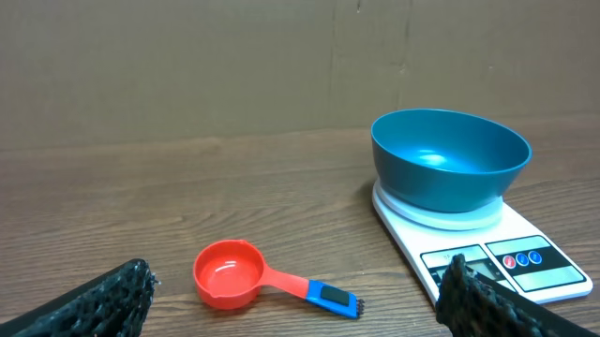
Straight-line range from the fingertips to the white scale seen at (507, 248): 11.9 in.
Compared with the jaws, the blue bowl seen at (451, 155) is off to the right.
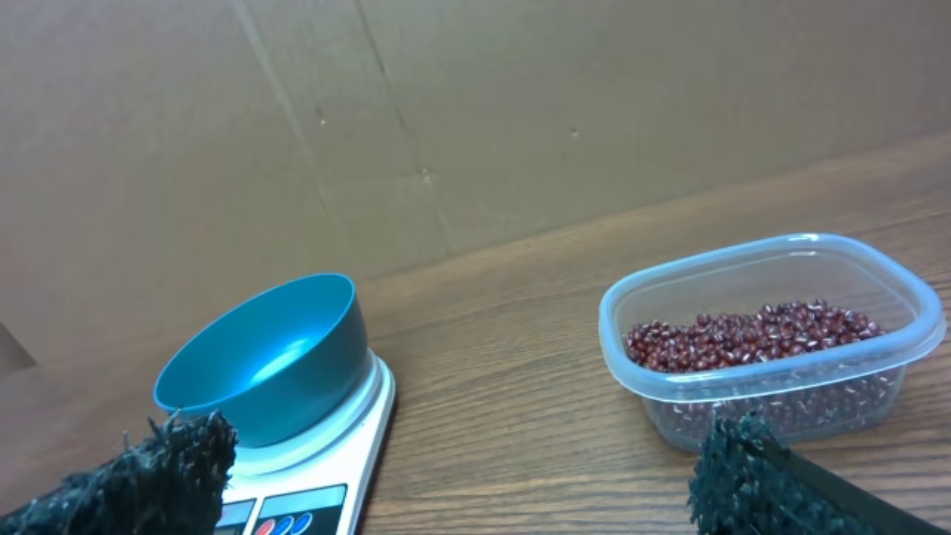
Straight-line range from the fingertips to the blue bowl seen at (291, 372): 10.3 in.
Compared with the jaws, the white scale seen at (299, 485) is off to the left.
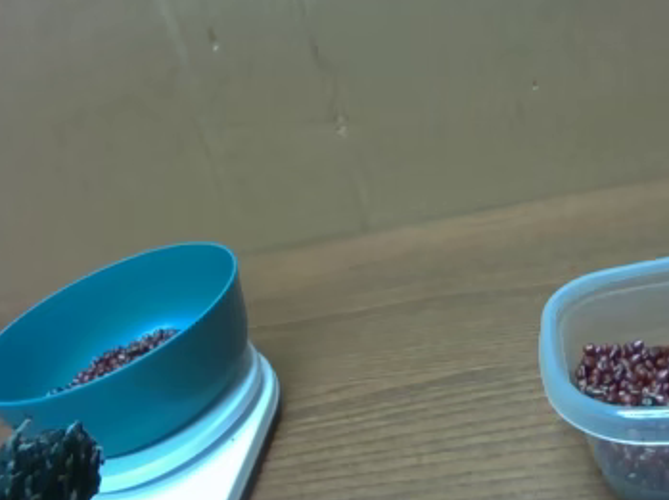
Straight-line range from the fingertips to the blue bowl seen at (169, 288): 16.2 in.
